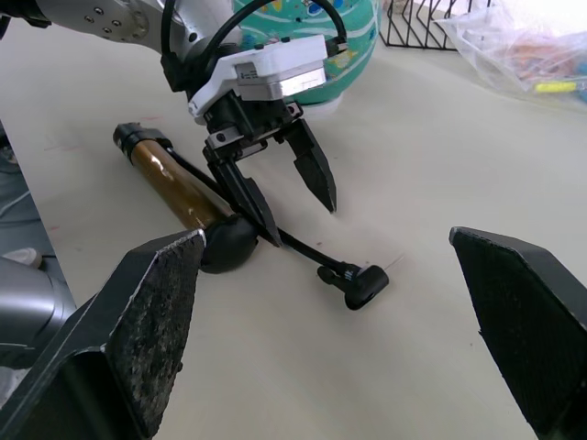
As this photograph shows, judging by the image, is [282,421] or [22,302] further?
[22,302]

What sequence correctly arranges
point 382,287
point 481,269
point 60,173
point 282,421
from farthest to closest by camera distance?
point 60,173 > point 382,287 > point 282,421 > point 481,269

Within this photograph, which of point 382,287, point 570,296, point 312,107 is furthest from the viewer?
point 312,107

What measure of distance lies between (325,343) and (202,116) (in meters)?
0.169

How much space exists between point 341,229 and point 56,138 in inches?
11.75

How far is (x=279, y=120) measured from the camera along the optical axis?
9.49 inches

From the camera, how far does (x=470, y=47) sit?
0.510 m

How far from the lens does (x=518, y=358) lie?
7.3cm

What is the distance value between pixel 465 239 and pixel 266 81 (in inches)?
5.77

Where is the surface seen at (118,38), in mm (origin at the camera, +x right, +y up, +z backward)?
(-131, 135, -270)

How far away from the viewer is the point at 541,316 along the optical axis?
6.7cm

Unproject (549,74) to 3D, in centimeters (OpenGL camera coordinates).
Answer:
(33.5, 18.6, -46.5)

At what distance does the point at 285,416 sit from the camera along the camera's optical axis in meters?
0.182

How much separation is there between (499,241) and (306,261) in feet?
0.579

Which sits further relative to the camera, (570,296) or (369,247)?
(369,247)

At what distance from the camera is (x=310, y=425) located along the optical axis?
0.179 meters

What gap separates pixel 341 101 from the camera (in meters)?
0.428

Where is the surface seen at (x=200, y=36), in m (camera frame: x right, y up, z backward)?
(-0.062, 0.122, -0.243)

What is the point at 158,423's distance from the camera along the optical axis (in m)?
0.068

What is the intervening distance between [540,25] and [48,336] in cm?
81.1

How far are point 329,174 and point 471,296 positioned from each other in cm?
19.9

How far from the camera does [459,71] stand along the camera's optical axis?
0.499 metres
